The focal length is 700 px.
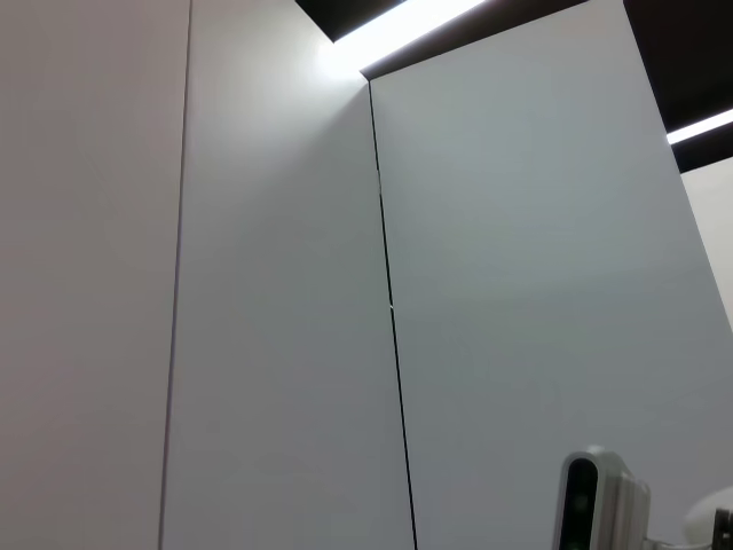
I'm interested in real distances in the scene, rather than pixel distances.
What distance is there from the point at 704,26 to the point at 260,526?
1780 millimetres

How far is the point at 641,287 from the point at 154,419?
1.924 feet

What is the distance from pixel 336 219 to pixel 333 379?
0.695ft

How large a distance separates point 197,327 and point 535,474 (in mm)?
468

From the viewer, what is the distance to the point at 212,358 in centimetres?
58.2

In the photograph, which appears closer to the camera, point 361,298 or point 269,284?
point 269,284

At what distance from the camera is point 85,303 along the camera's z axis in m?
0.475

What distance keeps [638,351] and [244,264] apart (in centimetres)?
46.7

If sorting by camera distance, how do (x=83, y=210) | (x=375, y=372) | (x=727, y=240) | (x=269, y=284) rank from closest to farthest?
(x=83, y=210) → (x=269, y=284) → (x=375, y=372) → (x=727, y=240)

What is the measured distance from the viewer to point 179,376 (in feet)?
1.772

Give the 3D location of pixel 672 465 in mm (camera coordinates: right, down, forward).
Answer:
(339, 203, 761)

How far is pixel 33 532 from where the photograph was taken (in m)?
0.407

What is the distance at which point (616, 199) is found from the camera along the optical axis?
2.862 feet

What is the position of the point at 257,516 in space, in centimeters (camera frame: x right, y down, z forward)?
(-8.5, 20.0, 58.9)

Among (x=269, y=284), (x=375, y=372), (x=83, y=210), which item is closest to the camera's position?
(x=83, y=210)

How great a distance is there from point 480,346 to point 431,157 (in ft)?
0.976

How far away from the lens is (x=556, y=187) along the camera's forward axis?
917 millimetres

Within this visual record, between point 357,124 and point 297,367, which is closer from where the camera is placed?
point 297,367

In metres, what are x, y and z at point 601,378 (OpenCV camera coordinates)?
(0.284, 0.118, 0.822)

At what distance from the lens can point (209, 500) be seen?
21.25 inches

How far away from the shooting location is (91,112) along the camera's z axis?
517mm

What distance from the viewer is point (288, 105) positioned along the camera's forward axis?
82.2cm

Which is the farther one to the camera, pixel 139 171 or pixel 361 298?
pixel 361 298
